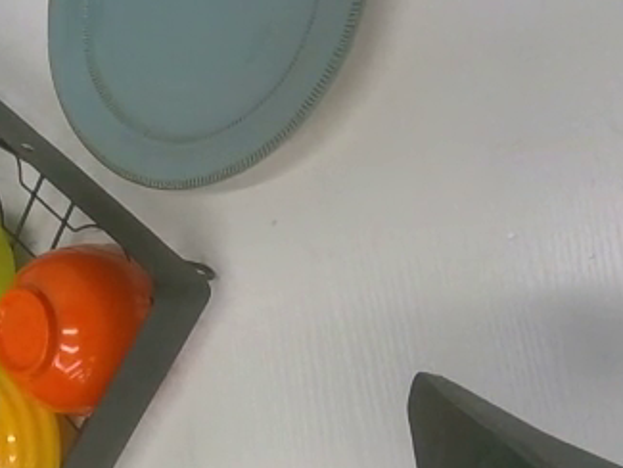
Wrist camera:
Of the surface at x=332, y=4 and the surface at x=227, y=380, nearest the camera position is the surface at x=332, y=4.
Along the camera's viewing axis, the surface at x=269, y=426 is 17 inches out.
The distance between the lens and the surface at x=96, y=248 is 18 inches.
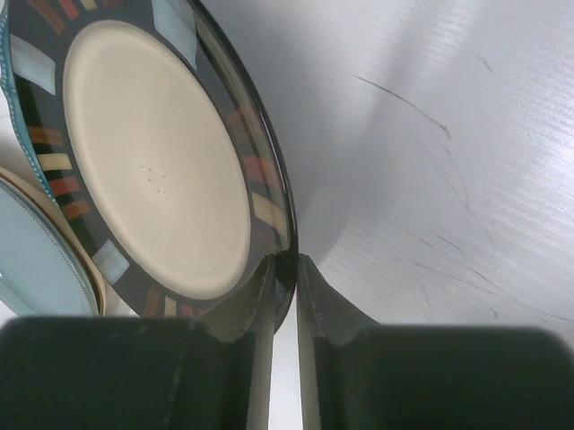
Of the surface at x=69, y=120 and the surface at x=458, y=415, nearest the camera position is the surface at x=458, y=415.
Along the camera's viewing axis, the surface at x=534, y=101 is 5 inches out.
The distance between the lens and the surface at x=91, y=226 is 10 inches.
